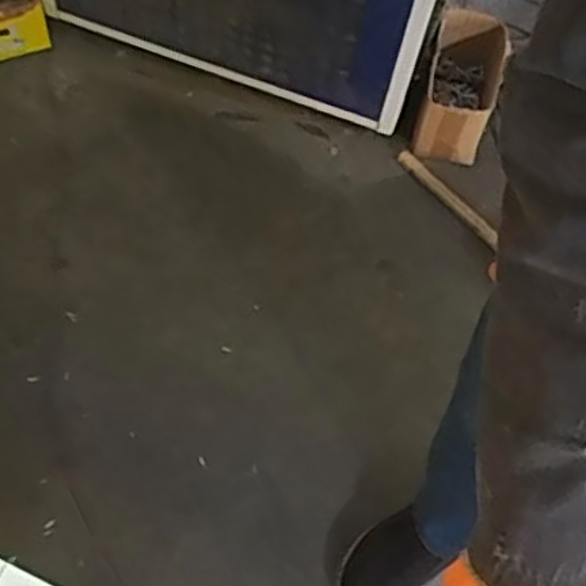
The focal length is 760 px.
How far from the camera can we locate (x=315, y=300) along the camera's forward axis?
1.336 m

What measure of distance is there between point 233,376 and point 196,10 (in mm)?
643

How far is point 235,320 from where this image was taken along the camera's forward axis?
1.318 metres

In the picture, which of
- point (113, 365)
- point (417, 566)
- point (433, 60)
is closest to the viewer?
point (417, 566)

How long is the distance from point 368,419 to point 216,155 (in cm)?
58.0

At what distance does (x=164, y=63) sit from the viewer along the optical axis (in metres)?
1.522

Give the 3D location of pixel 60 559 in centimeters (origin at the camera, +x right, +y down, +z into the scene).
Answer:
(-34.2, 39.2, 110.3)

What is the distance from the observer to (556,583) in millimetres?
364

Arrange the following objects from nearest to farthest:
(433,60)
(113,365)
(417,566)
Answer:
(417,566) < (113,365) < (433,60)

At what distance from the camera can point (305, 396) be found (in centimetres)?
126.8

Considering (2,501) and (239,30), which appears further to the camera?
(239,30)

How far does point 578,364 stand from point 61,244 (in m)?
1.155

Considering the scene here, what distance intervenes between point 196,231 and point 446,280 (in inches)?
18.06

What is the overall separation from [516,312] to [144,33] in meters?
1.302

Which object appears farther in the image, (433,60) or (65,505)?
(433,60)

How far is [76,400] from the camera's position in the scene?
4.045ft

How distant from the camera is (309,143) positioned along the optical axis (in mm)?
1504

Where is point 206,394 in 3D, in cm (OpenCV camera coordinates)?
(-14.4, 16.9, 126.4)

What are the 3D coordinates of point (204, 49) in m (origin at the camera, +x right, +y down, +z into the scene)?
(-0.168, -0.458, 1.438)

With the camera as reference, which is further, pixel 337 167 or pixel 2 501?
pixel 337 167

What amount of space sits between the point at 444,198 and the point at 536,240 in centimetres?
109.2

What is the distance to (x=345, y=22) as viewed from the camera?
1.275 meters

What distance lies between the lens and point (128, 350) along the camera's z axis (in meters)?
1.284
